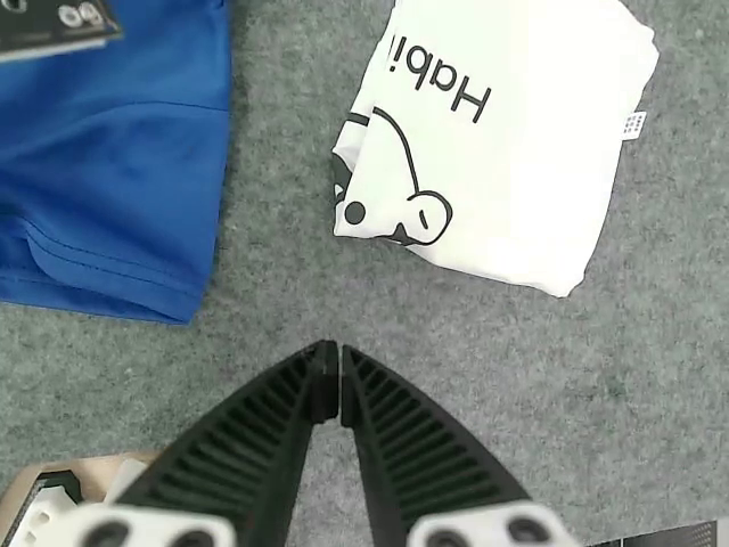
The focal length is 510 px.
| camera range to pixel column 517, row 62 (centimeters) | 26.2 |
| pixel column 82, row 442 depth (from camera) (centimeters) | 25.0 |
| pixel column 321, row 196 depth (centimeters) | 26.6 |
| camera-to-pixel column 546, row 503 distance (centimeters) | 32.1 |
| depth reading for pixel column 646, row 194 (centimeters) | 31.7 |
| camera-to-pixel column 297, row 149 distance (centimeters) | 26.1 |
